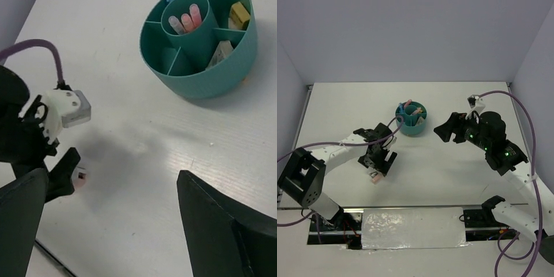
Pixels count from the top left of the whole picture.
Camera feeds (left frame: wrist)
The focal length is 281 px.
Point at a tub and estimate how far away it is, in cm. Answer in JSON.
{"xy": [228, 67], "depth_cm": 33.7}
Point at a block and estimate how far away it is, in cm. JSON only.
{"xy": [78, 177], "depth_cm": 49.2}
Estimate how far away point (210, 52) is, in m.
0.373
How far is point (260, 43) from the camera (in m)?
0.403
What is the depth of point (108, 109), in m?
0.518
